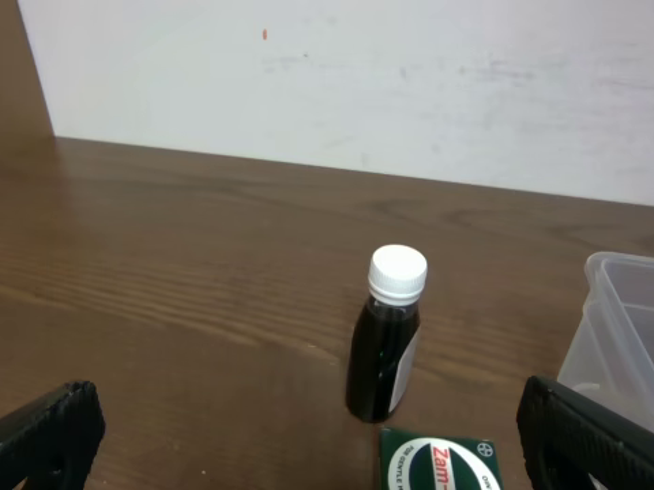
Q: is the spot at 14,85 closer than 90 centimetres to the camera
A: Yes.
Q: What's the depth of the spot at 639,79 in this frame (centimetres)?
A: About 50.0 centimetres.
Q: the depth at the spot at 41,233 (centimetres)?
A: About 44.4 centimetres.
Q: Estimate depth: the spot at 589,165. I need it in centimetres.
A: About 55.9 centimetres.
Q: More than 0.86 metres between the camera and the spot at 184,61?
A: No.
